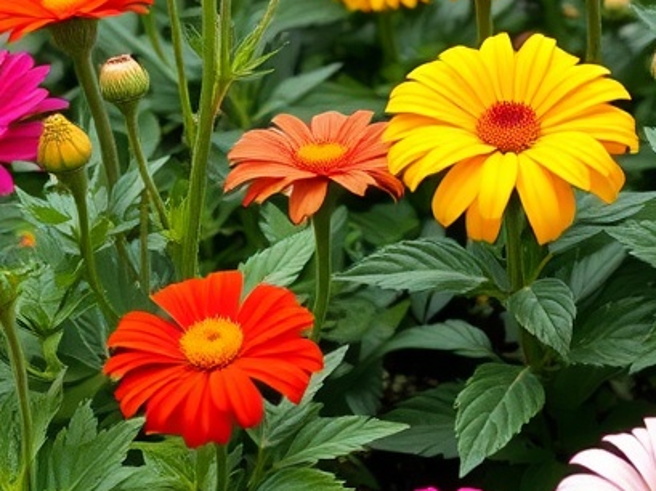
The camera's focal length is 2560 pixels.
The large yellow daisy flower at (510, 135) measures 9.3 cm across.
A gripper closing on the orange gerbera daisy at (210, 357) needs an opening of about 8.7 cm.
